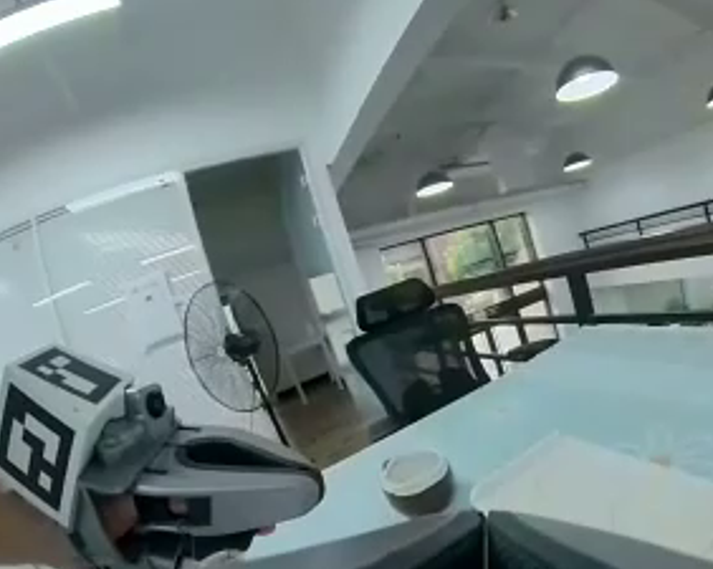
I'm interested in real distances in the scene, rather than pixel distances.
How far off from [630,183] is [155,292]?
7001 millimetres

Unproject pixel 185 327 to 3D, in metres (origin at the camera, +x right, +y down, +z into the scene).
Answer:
(-1.190, 0.279, 2.711)

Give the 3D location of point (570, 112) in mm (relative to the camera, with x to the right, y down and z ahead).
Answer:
(3363, -2993, 5441)

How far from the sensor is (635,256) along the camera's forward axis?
2.849 ft

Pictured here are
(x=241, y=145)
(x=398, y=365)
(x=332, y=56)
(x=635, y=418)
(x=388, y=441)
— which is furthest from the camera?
(x=241, y=145)

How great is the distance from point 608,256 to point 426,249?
5170 millimetres

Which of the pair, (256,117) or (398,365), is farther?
(256,117)

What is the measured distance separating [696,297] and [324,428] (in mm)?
5636

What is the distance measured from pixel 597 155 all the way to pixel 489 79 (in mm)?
3002

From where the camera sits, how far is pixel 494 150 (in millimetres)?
5627

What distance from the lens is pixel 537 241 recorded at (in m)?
7.034

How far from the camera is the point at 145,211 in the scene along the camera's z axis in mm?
2816

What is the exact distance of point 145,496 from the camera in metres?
0.195

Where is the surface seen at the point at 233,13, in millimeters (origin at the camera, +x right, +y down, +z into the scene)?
(-1064, -2080, 2801)

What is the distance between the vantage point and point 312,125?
121.79 inches

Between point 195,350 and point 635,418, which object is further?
point 195,350

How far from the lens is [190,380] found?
273.4cm

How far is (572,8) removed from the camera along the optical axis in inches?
126.36

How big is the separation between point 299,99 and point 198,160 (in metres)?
0.910

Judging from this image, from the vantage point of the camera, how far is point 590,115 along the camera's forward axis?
5.630 m

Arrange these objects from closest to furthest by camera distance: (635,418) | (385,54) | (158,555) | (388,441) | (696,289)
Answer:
(158,555)
(635,418)
(388,441)
(385,54)
(696,289)

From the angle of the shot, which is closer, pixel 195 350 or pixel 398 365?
pixel 398 365

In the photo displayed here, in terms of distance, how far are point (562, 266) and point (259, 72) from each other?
113.21 inches
